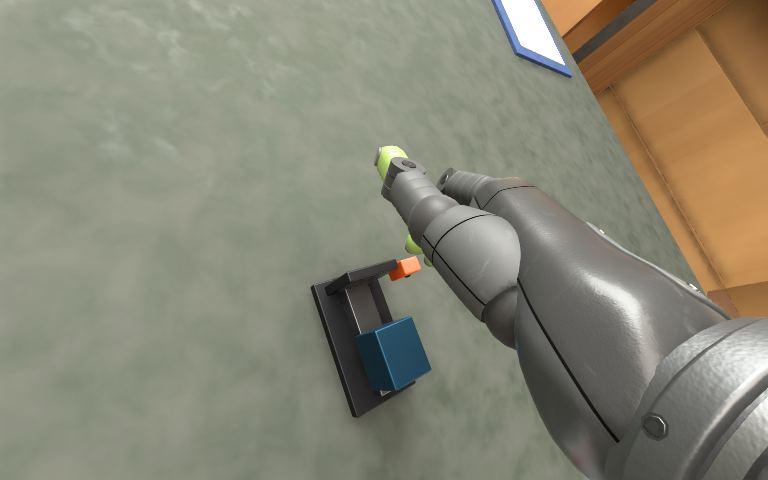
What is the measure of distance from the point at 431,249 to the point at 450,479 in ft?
1.194

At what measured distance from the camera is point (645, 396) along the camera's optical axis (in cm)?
5.8

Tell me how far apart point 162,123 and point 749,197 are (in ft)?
6.552

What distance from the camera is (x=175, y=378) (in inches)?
10.74

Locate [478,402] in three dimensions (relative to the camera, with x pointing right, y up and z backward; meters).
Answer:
(0.120, -0.206, -0.418)

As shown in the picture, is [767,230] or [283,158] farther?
[767,230]

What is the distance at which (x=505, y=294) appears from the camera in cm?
9.3

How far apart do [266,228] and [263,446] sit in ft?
0.676

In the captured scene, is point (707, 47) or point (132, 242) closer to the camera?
point (132, 242)

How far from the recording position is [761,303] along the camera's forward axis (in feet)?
4.854

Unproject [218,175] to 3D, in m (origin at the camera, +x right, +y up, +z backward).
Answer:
(-0.176, 0.069, -0.352)

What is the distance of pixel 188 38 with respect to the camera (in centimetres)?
39.2

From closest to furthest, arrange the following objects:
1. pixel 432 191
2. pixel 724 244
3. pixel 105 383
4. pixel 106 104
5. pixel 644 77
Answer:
pixel 432 191, pixel 105 383, pixel 106 104, pixel 724 244, pixel 644 77

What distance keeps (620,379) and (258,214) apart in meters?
0.352

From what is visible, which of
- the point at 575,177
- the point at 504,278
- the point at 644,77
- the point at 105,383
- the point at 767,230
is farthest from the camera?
the point at 644,77

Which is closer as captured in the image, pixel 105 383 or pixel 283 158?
pixel 105 383

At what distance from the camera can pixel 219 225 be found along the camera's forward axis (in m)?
0.334

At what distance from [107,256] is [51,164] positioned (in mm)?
93

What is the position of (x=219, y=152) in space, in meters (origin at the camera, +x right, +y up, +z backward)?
(-0.180, 0.096, -0.361)

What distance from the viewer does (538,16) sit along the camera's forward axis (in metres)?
1.043

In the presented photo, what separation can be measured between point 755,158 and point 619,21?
31.23 inches

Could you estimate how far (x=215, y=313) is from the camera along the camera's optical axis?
0.304 m

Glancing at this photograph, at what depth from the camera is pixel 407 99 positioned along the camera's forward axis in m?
0.567
